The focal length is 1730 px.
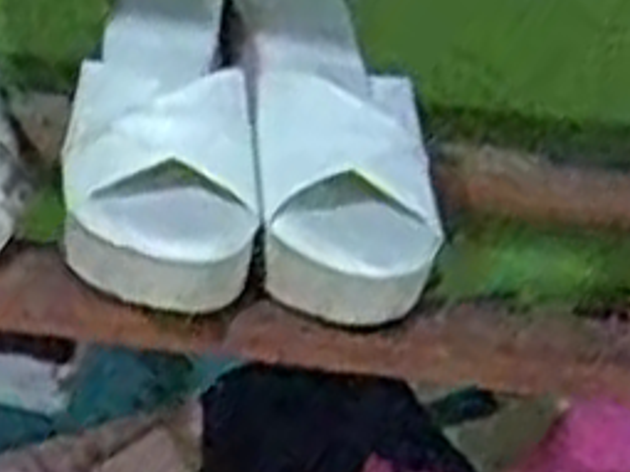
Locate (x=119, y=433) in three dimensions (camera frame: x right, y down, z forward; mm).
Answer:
(-127, 129, 1126)

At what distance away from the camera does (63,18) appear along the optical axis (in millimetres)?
1063

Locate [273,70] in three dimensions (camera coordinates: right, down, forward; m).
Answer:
(-0.020, -0.078, 0.831)

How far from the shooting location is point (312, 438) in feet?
3.635

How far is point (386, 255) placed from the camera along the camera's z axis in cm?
78.8

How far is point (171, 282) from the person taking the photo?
76.4 cm

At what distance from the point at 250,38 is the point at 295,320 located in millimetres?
177

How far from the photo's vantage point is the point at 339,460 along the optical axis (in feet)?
3.660

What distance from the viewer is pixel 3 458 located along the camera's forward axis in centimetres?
108.0

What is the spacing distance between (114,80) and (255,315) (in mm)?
127

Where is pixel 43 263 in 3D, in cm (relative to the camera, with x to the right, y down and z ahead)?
(-12.3, 1.2, 78.3)

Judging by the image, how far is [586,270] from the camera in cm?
106.4

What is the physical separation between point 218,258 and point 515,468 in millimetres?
355

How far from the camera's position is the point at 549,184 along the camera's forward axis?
958mm

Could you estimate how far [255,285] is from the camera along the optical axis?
78.9 cm
